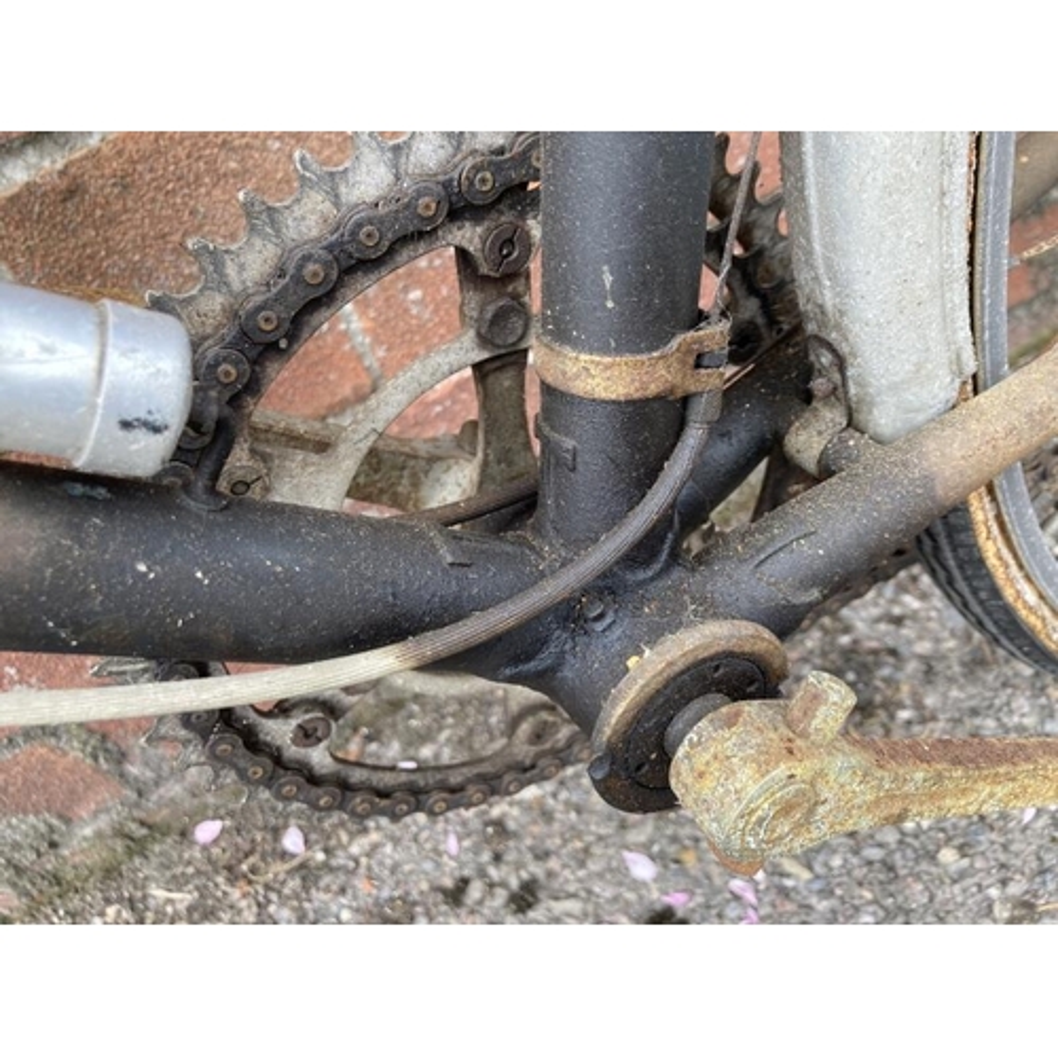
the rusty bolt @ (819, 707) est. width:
1.0 cm
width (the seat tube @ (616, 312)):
2.6 cm
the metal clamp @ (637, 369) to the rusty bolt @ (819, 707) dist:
6.6 cm
